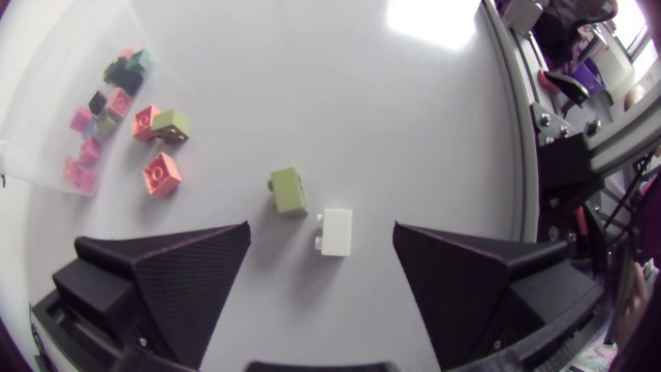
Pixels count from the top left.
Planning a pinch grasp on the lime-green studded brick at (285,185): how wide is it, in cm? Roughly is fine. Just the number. 2
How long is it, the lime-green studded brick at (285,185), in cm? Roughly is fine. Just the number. 3
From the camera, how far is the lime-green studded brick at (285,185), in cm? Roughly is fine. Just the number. 17
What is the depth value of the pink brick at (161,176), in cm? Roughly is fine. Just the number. 19
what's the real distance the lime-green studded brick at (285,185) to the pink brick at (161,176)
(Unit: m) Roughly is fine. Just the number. 0.13
